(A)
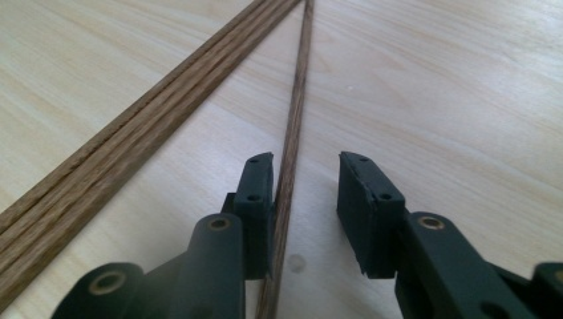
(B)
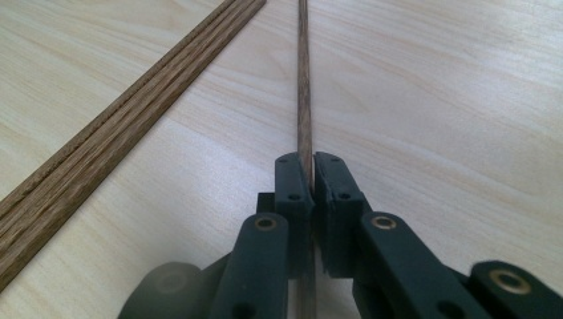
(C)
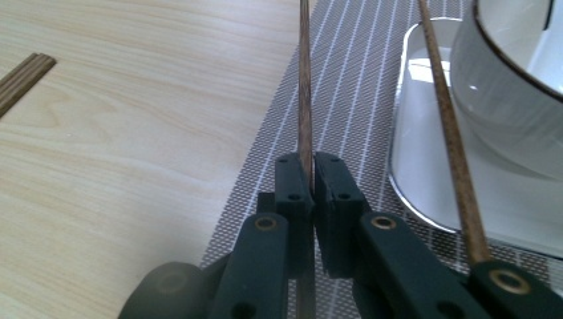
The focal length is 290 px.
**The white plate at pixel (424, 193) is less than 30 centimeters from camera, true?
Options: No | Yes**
Yes

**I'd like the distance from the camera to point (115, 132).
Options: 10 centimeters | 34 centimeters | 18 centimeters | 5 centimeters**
18 centimeters

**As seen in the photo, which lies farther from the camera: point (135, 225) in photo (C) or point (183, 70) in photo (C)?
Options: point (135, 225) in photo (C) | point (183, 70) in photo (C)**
point (183, 70) in photo (C)

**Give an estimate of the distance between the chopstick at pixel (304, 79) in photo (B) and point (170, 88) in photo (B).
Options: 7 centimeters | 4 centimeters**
7 centimeters

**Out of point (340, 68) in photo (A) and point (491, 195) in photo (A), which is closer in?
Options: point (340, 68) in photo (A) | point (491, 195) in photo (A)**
point (491, 195) in photo (A)

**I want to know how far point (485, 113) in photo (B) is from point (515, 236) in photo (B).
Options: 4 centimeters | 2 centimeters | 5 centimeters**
5 centimeters

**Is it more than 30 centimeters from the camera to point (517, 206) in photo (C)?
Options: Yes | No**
No

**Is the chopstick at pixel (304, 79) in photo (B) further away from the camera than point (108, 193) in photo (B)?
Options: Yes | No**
Yes

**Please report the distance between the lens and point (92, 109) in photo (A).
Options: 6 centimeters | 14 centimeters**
14 centimeters

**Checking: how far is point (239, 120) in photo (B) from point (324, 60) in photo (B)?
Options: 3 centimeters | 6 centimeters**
6 centimeters

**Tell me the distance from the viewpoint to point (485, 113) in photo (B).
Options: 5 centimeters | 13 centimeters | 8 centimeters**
13 centimeters

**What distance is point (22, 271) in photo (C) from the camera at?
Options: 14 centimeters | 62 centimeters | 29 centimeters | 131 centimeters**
14 centimeters

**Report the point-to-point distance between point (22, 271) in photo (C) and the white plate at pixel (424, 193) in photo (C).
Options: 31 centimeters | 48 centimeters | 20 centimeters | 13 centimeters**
20 centimeters

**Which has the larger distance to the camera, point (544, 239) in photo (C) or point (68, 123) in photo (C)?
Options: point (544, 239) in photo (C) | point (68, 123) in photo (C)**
point (68, 123) in photo (C)

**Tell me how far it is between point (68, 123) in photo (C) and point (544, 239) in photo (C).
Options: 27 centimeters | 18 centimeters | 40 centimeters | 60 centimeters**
27 centimeters

